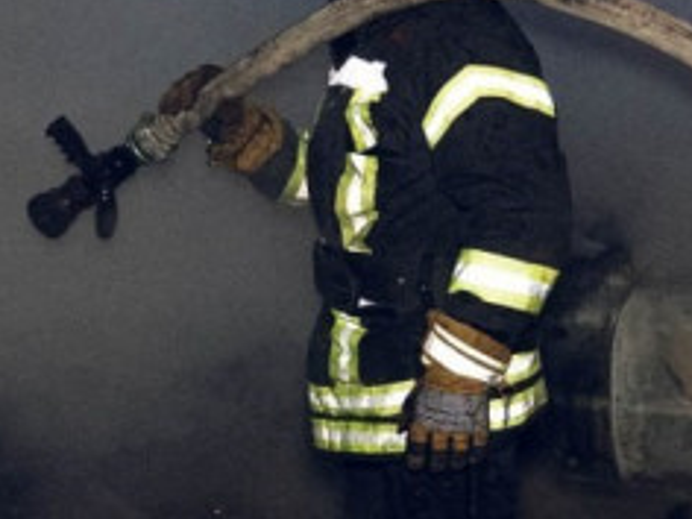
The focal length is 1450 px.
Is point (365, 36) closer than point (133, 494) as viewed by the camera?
Yes

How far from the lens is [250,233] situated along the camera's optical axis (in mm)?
6435

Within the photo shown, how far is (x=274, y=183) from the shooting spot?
3.19 m

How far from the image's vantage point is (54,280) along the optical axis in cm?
659

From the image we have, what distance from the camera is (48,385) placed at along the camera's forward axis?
19.6ft

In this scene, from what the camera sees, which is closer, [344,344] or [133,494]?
[344,344]

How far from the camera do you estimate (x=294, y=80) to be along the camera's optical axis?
253 inches

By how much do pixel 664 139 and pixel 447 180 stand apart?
9.47 ft

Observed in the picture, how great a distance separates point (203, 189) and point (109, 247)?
578 mm

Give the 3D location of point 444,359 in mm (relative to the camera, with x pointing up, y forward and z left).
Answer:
(-175, 2567, -170)

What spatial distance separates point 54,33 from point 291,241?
152 cm

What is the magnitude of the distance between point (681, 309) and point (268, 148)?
171cm

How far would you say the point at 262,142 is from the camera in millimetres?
3140

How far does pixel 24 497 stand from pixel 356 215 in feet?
8.03

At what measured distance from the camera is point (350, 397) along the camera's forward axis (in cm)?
284

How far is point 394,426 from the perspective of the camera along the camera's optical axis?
9.20 ft

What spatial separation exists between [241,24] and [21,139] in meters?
1.25

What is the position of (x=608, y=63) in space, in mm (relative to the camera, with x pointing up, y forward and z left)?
(805, 5961, -1065)

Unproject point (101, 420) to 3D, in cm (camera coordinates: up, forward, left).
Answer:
(-63, 565, 96)

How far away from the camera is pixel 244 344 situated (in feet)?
20.9
